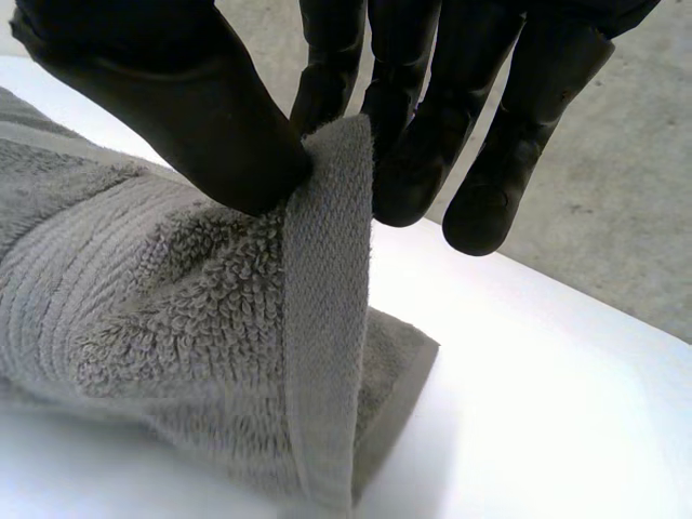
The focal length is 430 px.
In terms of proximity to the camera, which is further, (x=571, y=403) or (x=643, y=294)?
(x=643, y=294)

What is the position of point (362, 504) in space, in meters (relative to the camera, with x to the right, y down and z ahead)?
(0.010, 0.126, 0.215)

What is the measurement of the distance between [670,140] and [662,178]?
49mm

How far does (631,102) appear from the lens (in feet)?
1.760

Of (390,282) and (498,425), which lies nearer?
(498,425)

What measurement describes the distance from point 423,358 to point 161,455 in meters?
0.198

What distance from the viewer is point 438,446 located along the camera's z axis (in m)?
0.263

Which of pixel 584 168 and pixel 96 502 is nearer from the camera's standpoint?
pixel 96 502

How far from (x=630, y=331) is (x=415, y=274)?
0.306 metres

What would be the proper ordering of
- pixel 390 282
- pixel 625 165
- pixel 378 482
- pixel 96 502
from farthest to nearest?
pixel 625 165, pixel 390 282, pixel 378 482, pixel 96 502

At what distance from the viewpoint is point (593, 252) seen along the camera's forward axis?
0.605 meters

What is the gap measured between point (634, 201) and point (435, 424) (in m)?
0.476

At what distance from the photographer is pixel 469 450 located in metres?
0.267

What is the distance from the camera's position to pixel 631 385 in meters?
0.414

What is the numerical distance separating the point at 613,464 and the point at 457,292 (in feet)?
0.721

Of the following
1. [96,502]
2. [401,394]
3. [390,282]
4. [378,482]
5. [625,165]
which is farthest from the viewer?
[625,165]

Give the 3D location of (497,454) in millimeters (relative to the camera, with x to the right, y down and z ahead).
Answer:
(100, 127, 271)

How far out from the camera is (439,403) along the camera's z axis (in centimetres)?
29.7

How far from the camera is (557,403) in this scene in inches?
13.42

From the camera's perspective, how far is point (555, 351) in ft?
1.382

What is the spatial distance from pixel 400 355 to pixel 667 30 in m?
0.517

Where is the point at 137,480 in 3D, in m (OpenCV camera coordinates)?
(-0.095, 0.104, 0.195)

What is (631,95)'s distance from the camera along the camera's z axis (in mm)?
535
